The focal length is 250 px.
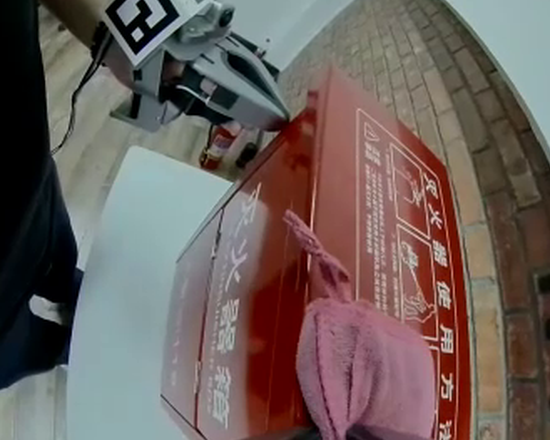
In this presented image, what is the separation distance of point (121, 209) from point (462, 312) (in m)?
0.689

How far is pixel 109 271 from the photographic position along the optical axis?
20.88 inches

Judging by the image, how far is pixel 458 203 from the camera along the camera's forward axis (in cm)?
46.7

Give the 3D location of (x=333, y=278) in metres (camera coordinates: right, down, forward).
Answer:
(0.029, 0.029, 0.124)

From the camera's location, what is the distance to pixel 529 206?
0.333 m

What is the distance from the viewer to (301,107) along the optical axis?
5.049 feet

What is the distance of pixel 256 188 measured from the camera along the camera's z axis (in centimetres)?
24.8

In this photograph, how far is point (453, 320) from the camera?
0.163 metres

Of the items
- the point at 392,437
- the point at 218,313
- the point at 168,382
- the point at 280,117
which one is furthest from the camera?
the point at 168,382

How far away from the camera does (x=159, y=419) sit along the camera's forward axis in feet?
1.390

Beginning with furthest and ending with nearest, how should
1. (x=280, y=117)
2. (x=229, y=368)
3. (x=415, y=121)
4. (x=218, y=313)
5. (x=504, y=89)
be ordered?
(x=415, y=121) → (x=504, y=89) → (x=280, y=117) → (x=218, y=313) → (x=229, y=368)

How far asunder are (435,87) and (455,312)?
76.7cm

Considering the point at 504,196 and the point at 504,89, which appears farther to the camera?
the point at 504,89

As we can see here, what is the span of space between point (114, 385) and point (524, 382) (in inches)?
30.27

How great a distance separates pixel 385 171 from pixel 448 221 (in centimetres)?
10.2

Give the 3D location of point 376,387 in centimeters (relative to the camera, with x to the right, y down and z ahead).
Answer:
(4.2, 7.0, 8.5)

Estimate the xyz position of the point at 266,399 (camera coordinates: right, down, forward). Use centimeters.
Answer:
(-0.9, 9.4, 11.5)

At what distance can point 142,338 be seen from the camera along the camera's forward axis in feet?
1.623

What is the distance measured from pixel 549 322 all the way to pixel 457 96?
2.022ft

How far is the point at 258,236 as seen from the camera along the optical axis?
0.649 feet

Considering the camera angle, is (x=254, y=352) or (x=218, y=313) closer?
(x=254, y=352)

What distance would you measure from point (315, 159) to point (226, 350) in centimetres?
15.5
